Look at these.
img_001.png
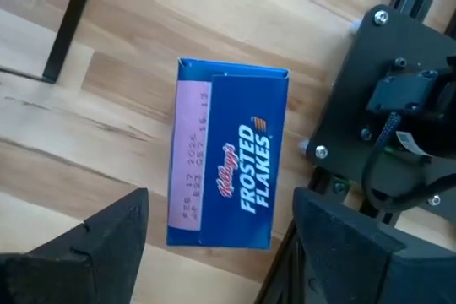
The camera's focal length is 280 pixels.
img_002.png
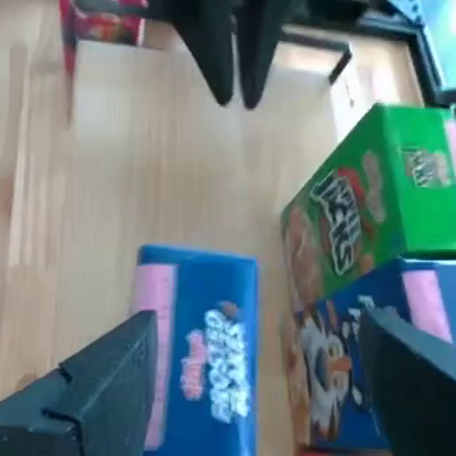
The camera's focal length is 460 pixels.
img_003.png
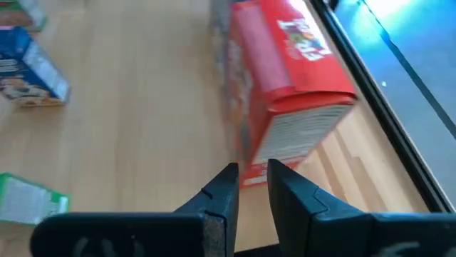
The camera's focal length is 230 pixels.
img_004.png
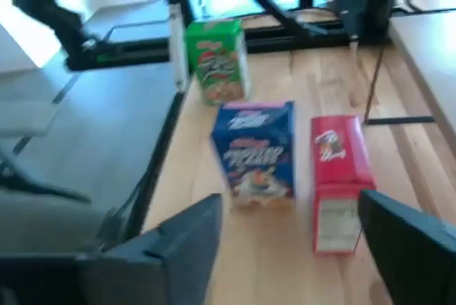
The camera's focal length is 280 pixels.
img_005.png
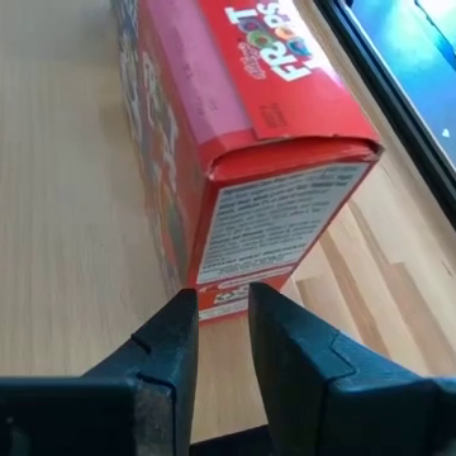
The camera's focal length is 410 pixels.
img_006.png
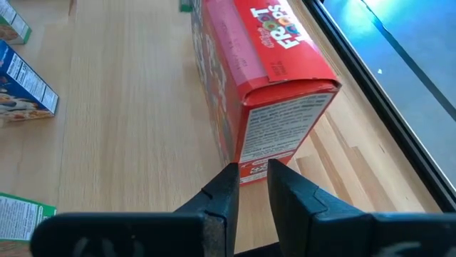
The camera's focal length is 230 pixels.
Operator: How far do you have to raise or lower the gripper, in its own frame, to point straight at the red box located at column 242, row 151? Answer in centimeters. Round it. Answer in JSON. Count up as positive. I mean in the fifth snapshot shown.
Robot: {"up_cm": 4}
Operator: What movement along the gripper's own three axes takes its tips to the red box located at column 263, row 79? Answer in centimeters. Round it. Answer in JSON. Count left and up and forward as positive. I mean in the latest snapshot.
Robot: {"left_cm": 0, "up_cm": 4, "forward_cm": -1}
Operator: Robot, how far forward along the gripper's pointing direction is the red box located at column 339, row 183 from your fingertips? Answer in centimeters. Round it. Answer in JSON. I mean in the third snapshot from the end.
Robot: {"answer_cm": 8}
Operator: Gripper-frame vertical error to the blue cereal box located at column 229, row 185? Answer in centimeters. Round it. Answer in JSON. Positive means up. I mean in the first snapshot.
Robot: {"up_cm": 1}
